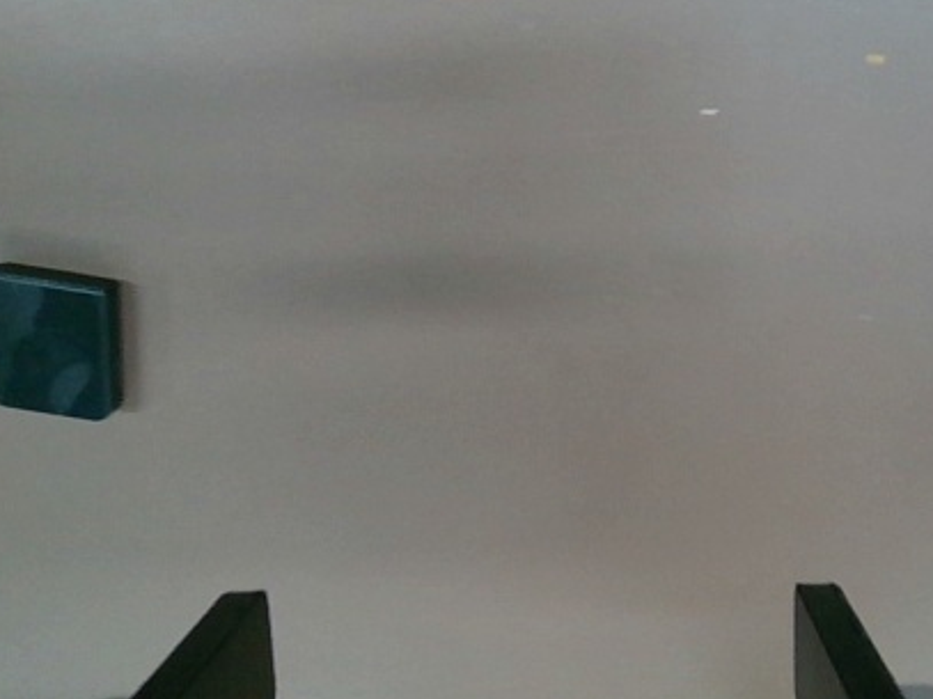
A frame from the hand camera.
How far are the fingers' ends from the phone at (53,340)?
43.7 centimeters
